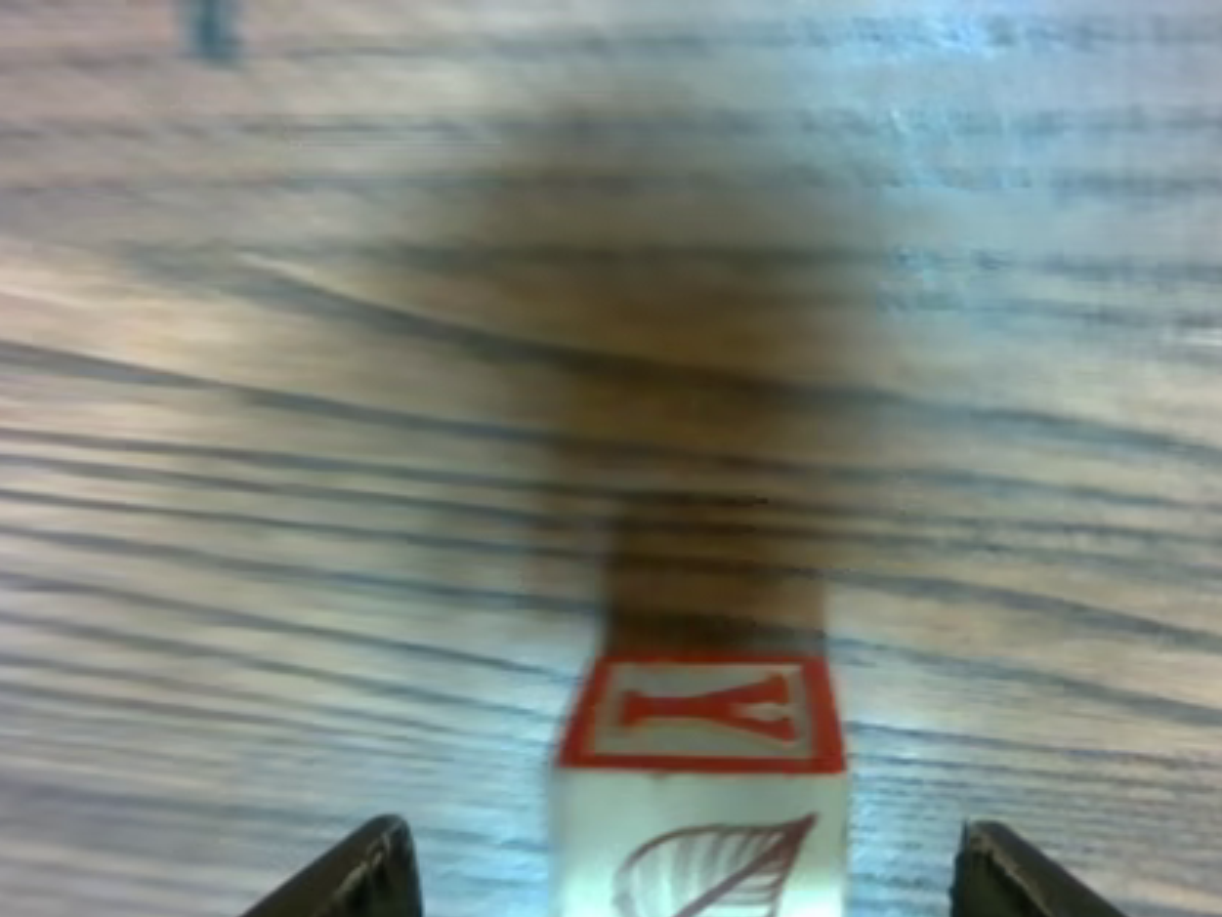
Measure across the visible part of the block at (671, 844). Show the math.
Actual size ≈ 2.9 cm
Edges: (551, 843), (844, 847)
Apparent size = √((844 - 551)² + (847 - 843)²) = 293 px
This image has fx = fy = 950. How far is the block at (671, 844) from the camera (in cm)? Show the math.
Distance = focal length · actual size / apparent size = 950 · 2.9 / 293 = 9.4 cm
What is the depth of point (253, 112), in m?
0.108
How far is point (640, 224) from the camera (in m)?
0.108
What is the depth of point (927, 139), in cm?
10.4
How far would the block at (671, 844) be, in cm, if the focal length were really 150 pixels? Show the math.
Distance = focal length · actual size / apparent size = 150 · 2.9 / 293 = 1.5 cm
